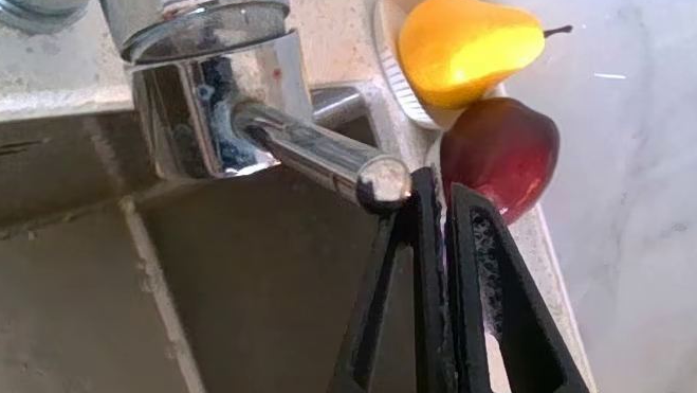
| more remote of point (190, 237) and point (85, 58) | point (190, 237) |
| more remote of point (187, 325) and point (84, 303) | point (187, 325) |
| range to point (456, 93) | 48.0 cm |
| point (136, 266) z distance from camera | 50.9 cm |
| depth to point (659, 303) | 51.6 cm |
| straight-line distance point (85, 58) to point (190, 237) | 30.0 cm |
